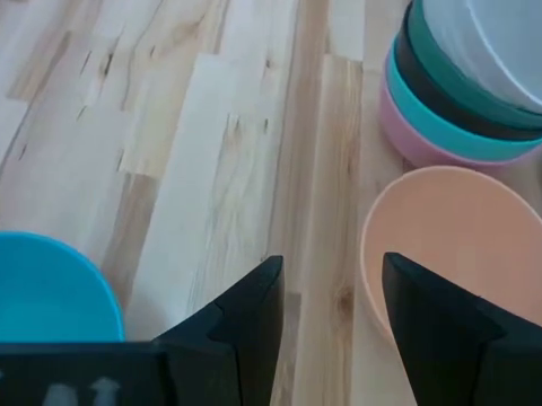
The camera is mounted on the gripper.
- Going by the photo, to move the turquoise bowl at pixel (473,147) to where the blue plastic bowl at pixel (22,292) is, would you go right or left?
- Left.
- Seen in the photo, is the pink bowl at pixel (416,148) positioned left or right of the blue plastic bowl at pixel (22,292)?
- Right.
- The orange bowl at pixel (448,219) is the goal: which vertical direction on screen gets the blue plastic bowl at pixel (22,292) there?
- Up.
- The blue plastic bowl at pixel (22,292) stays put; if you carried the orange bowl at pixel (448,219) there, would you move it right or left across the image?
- Left.
